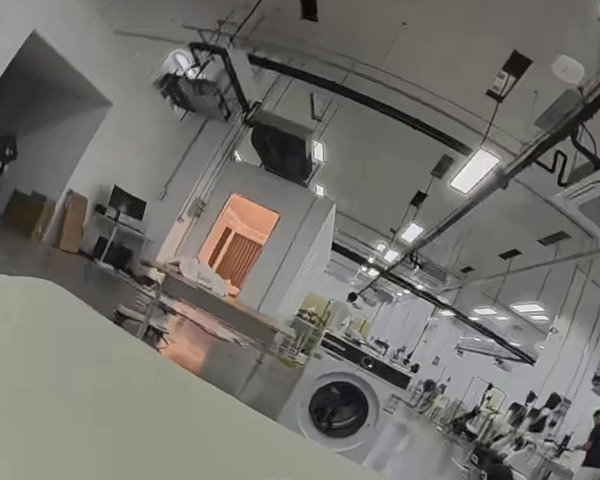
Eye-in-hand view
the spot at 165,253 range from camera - 659 centimetres
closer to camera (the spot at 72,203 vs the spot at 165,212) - the spot at 72,203
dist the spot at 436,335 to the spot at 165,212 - 639 centimetres
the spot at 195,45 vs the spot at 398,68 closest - the spot at 195,45
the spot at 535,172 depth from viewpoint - 598 centimetres
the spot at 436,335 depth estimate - 785 centimetres
